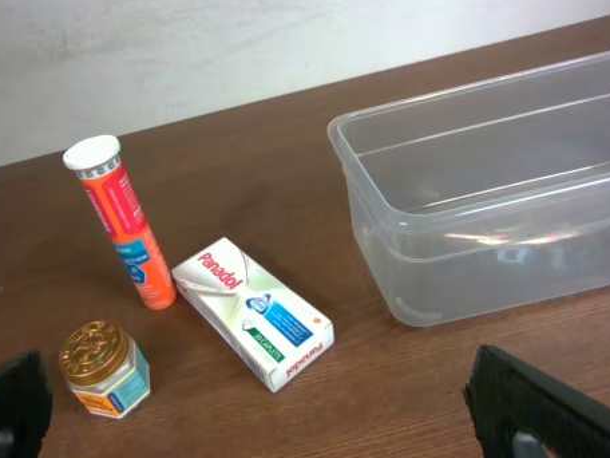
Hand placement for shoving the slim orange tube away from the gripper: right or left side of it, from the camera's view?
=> right
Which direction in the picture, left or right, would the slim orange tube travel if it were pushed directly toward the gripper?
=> right
